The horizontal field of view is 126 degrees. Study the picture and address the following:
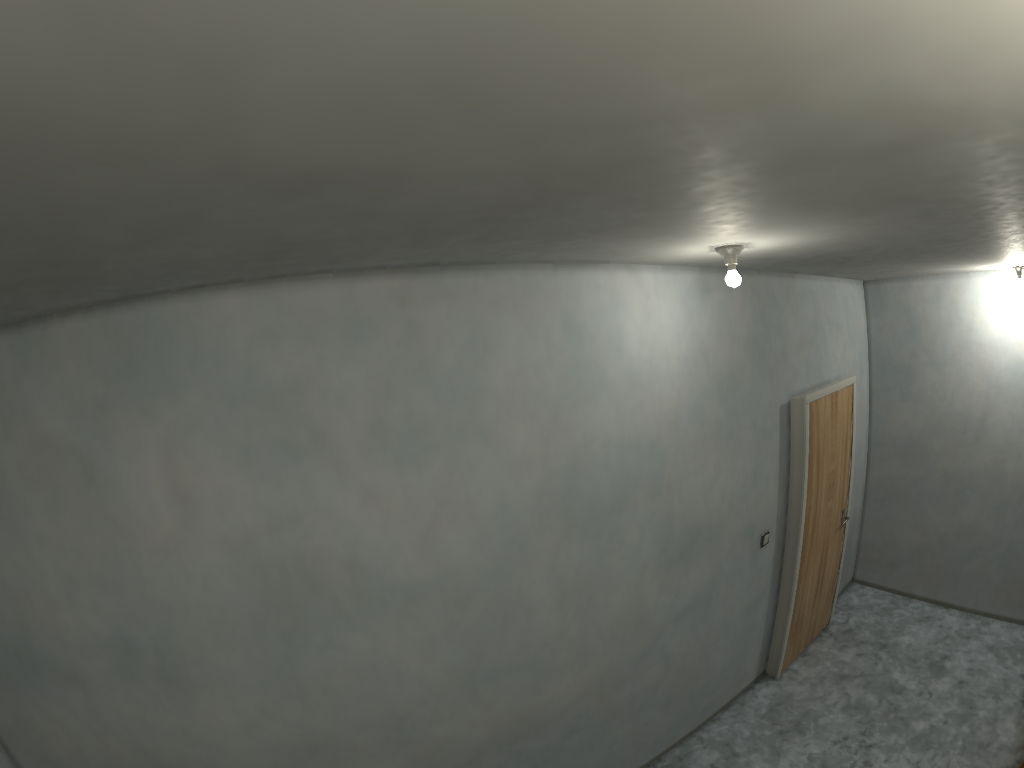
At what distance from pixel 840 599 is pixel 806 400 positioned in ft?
7.800

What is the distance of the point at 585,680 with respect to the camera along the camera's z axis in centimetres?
171.4

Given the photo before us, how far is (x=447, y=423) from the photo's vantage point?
139.3 cm

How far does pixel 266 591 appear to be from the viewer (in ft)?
3.711

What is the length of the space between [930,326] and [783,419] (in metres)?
1.818

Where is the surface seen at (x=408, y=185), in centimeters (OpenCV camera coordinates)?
(-15.3, -29.3, 63.2)

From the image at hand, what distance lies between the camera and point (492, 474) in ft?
4.825

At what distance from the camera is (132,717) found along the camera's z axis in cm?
86.8

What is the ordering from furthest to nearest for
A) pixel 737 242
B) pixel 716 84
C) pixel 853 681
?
pixel 853 681
pixel 737 242
pixel 716 84

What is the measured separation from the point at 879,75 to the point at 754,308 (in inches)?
80.73

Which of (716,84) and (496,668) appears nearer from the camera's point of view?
(716,84)

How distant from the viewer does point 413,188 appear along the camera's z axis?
25.55 inches

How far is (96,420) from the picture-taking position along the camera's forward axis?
35.25 inches

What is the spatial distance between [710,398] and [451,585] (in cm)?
137.1

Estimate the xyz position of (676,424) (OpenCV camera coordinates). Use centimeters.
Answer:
(69.3, 17.1, 187.4)

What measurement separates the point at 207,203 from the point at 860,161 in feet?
3.280

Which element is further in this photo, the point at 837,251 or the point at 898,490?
the point at 898,490

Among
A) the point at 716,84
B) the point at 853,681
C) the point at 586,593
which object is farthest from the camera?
the point at 853,681

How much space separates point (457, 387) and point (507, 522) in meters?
0.485

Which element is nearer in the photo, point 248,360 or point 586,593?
point 248,360

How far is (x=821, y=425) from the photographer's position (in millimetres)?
2403

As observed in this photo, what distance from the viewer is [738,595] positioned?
2230 millimetres

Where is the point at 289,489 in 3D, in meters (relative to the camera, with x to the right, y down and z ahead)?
(-0.619, 0.293, 1.171)
